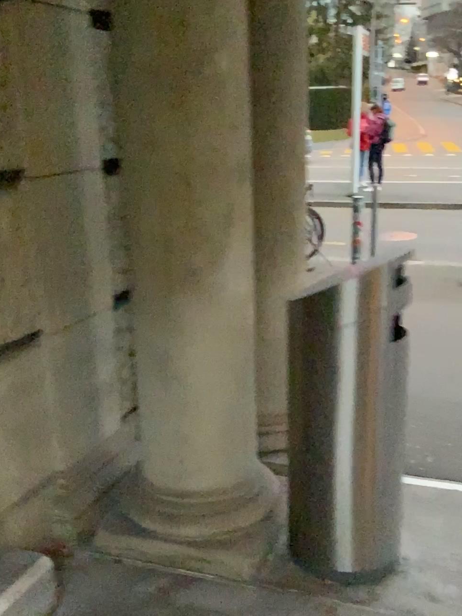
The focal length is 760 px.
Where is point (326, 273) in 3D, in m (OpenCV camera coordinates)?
(0.38, -0.14, 3.06)

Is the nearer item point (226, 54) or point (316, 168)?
point (226, 54)

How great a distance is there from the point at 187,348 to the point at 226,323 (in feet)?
0.48

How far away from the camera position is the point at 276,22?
266cm

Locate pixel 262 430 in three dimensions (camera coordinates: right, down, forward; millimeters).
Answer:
(105, 416, 2558)

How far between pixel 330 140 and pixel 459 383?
7.27 ft

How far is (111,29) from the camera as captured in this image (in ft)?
8.44

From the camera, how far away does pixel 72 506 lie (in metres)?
2.61

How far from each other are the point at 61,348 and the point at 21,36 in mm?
984

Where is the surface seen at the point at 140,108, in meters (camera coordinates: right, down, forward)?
(-0.26, -0.58, 2.25)

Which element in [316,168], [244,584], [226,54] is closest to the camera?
[226,54]

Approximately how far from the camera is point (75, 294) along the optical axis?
8.63 ft

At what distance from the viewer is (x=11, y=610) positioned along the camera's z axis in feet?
6.69

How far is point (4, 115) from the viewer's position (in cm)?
220

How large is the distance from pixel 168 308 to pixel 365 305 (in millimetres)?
610

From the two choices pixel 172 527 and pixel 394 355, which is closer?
pixel 394 355

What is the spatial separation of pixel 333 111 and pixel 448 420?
6.26 ft

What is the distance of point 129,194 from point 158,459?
88 cm

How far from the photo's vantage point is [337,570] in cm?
235

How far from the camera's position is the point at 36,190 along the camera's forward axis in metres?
2.37

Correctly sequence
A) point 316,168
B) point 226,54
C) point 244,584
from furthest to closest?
1. point 316,168
2. point 244,584
3. point 226,54

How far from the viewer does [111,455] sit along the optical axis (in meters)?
2.81
